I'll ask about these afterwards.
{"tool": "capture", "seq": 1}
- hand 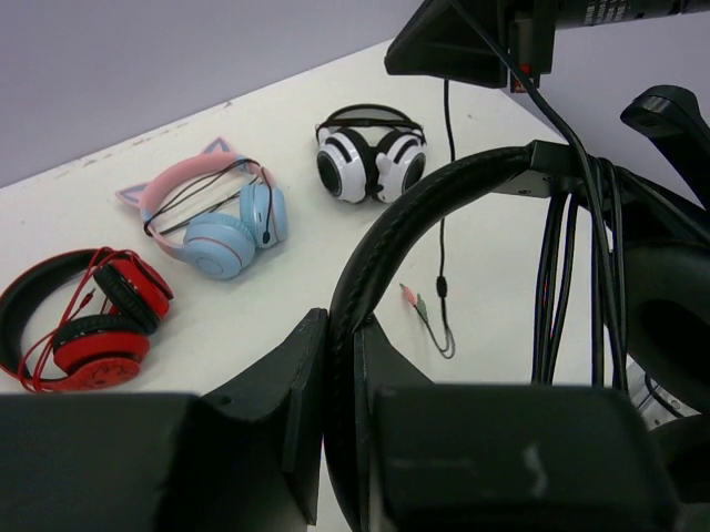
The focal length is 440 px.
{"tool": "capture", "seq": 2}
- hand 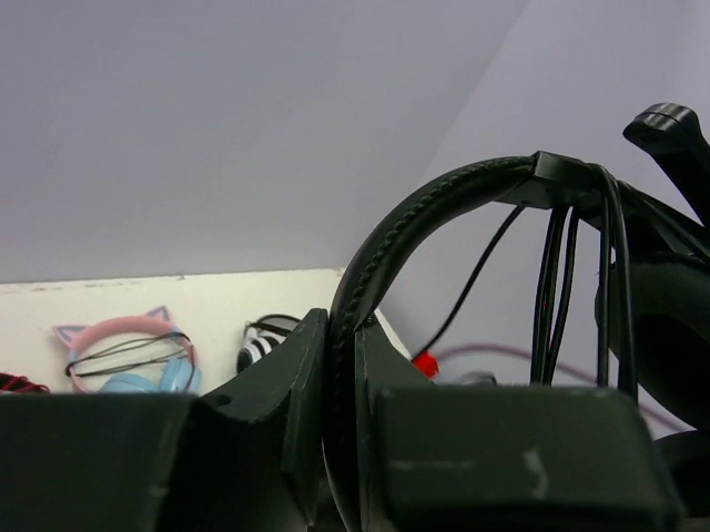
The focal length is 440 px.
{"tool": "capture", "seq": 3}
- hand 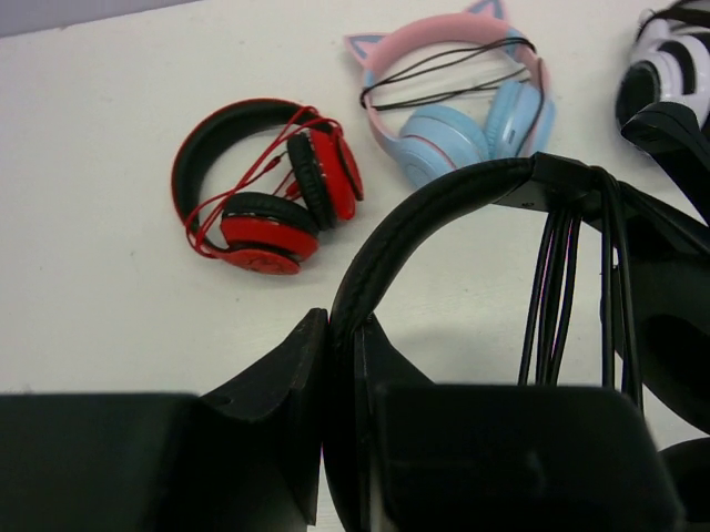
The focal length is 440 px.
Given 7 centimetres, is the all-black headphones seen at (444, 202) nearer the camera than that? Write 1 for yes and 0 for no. 0
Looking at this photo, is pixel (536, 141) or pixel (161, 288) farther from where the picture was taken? Pixel (161, 288).
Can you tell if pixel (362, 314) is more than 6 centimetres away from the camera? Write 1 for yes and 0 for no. 1
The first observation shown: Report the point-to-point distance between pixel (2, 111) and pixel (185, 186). 22.3 centimetres.
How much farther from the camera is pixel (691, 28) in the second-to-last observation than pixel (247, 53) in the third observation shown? 14.5 centimetres.
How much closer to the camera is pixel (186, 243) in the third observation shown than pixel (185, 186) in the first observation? 17.9 centimetres.
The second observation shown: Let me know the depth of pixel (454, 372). 97.4 centimetres.
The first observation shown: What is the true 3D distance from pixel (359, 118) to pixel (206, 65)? 24.4 centimetres.
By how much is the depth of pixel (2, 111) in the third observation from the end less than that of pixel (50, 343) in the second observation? 11.2 centimetres.
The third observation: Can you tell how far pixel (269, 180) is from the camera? 43.0 centimetres.
